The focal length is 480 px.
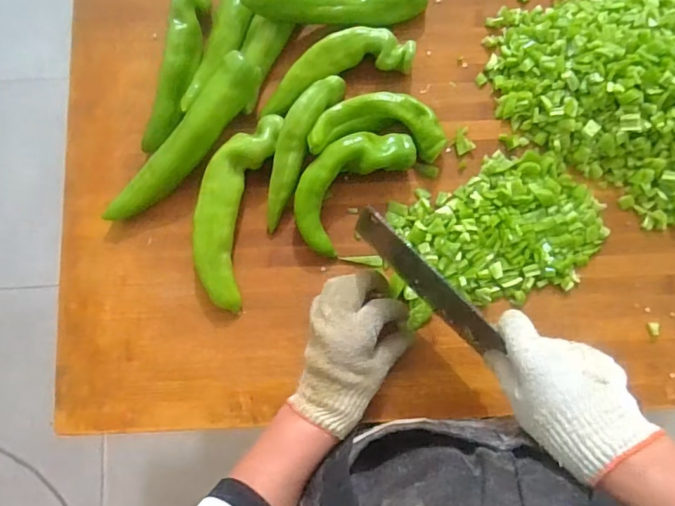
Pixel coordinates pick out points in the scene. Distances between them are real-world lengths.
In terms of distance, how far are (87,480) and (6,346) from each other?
424mm

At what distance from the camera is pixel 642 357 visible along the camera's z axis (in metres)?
0.49

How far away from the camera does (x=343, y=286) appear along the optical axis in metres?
0.44

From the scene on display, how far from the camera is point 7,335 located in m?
1.34

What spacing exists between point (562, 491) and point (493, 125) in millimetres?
356

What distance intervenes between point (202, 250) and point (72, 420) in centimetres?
22.0

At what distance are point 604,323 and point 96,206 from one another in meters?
0.54

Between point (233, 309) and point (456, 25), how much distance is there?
1.297 feet

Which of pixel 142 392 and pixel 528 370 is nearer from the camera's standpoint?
pixel 528 370

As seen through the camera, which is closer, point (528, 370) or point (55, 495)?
point (528, 370)

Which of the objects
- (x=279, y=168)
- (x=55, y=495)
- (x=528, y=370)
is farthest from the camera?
(x=55, y=495)

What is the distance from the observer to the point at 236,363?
49.5 cm

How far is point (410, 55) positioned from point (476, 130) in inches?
4.17

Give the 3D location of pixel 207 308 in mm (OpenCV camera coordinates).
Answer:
(-133, 57, 504)

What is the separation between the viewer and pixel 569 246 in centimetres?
49.2

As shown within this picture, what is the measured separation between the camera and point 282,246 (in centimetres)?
50.8

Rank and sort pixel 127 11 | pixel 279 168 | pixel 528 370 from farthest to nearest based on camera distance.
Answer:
1. pixel 127 11
2. pixel 279 168
3. pixel 528 370

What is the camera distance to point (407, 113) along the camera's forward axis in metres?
0.48

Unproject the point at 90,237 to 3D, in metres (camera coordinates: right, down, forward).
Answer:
(-0.257, -0.016, 0.511)

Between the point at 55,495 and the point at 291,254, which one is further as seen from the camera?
the point at 55,495

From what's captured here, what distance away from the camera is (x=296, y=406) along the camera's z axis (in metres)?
0.43

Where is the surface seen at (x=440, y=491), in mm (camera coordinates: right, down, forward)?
(69, 160, 327)

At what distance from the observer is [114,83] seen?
53.4 centimetres
